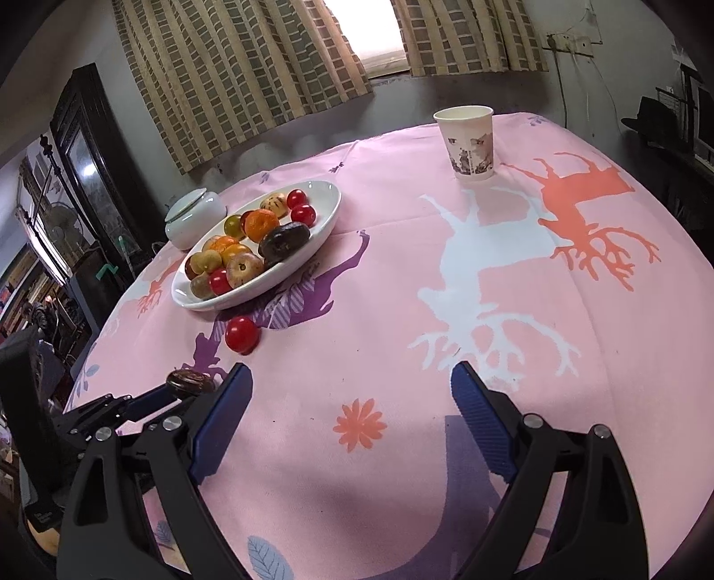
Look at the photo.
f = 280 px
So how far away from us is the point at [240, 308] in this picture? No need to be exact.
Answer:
around 27 centimeters
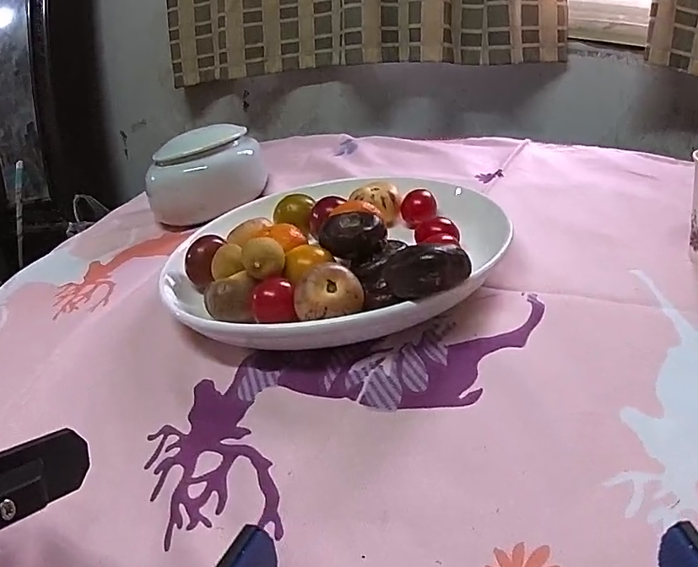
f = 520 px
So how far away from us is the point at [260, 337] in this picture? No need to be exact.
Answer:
around 28 centimeters
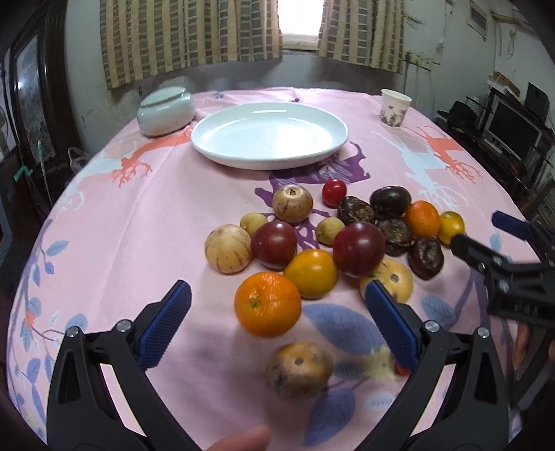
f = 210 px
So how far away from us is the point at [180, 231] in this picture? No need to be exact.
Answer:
around 21 centimeters
